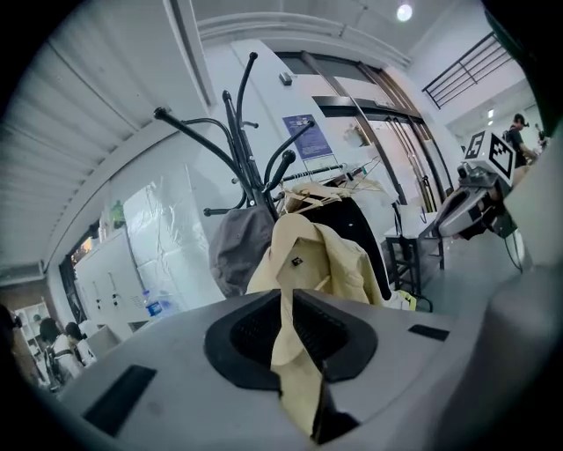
Prompt: which of the surface at (237, 237) and the shirt located at (308, 256) does the camera see from farther away
Response: the shirt located at (308, 256)

Prompt: Which lies at a shorter distance from the camera: the surface at (177, 247) or the surface at (336, 178)?
Response: the surface at (177, 247)

Prompt: Which is at a greater distance from the camera, the surface at (384, 160) or the surface at (263, 225)?
Response: the surface at (384, 160)

Prompt: Distance of the surface at (277, 134) from the lens?
Response: approximately 984 mm

Prompt: Can you estimate how far the shirt located at (308, 256) is from the surface at (236, 262)?
Response: approximately 135 mm

Prompt: If you stretched a string from the surface at (177, 247) straight to the surface at (384, 160), how long would it be?
Response: approximately 2332 mm

Prompt: Give me the range from the camera to the surface at (236, 262).
Response: approximately 203 mm

Prompt: How far is the surface at (263, 225) away from the surface at (237, 237)?
Response: approximately 53 mm

